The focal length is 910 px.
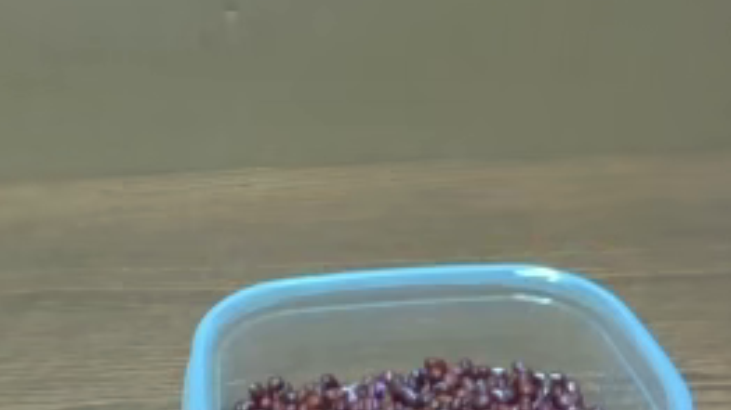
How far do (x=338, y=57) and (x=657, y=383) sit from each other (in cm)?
35.4

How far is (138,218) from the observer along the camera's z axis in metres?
0.558

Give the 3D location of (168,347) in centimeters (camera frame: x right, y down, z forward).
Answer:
(-9.7, 7.0, 43.7)

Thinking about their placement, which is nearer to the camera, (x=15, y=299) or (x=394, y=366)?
(x=394, y=366)

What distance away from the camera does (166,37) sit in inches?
22.85

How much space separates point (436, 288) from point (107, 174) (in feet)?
1.106

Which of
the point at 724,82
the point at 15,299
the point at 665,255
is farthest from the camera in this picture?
the point at 724,82

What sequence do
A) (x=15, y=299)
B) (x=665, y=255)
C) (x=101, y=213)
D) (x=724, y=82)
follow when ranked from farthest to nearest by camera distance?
(x=724, y=82)
(x=101, y=213)
(x=665, y=255)
(x=15, y=299)

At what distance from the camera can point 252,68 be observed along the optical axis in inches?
23.52

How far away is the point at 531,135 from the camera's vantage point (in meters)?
0.646

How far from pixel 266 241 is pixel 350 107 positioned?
12.9cm

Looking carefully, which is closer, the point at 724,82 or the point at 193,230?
the point at 193,230

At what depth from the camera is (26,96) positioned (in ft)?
1.918

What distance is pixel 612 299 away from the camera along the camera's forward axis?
0.342m

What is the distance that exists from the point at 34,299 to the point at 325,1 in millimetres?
262

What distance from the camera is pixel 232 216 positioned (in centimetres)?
56.3

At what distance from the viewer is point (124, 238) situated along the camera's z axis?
1.755 ft

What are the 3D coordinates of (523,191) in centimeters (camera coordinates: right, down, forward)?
(9.8, -0.9, 59.8)

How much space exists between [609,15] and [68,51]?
35.5 centimetres

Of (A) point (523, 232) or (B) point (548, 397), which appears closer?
(B) point (548, 397)

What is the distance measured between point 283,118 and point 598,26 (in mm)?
216

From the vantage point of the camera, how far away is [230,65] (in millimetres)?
594

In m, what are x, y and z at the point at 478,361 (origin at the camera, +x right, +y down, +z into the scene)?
(0.043, 0.062, 0.368)
